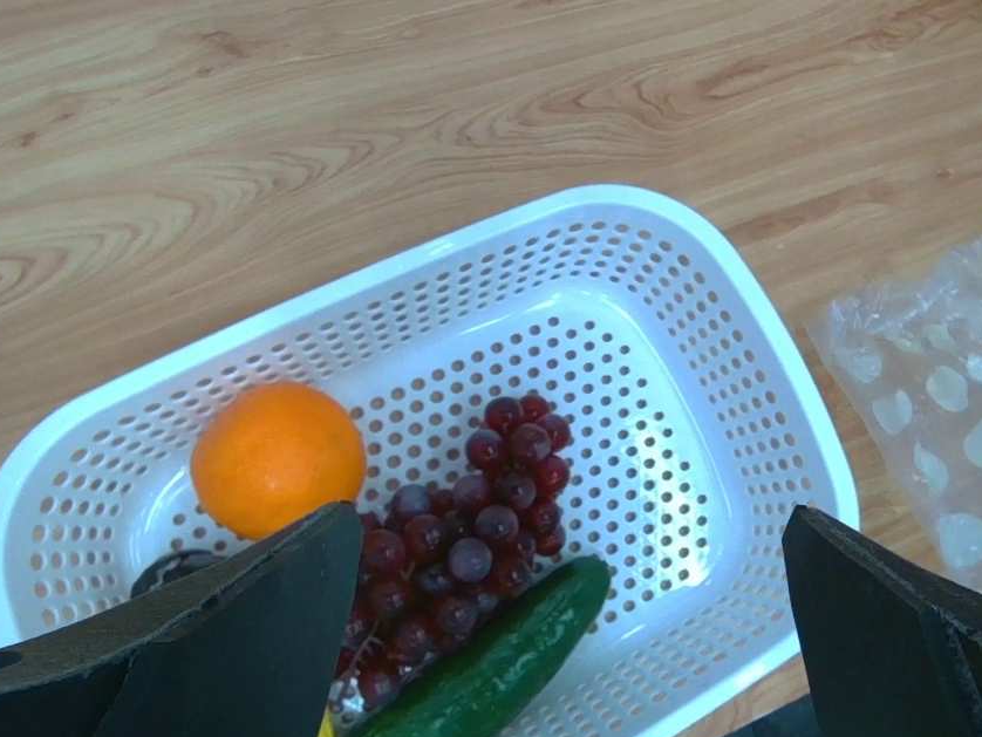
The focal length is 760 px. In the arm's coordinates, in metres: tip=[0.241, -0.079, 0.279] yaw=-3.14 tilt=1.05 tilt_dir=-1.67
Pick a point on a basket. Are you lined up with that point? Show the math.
Basket: at (730, 350)
Going straight down, the gripper lands at: (496, 544)
Gap right in the picture: about 0.118 m
Gap up in the picture: about 0.101 m
Picture right, in the arm's axes = (cos(yaw), sin(yaw)) = (cos(-3.14), sin(-3.14)) = (-1.000, -0.002)
Picture up, in the arm's axes = (-sin(yaw), cos(yaw)) = (0.002, -1.000)
Move = gap right * picture right + gap up * picture up = 0.118 * (-1.000, -0.002) + 0.101 * (0.002, -1.000) = (-0.118, -0.101) m
Target = tip + move = (0.241, -0.079) + (-0.118, -0.101) = (0.123, -0.180) m
Length of the move = sqrt((-0.118)^2 + (-0.101)^2) = 0.155 m
Lined up (within 0.02 m)? 0.155 >= 0.02, so no
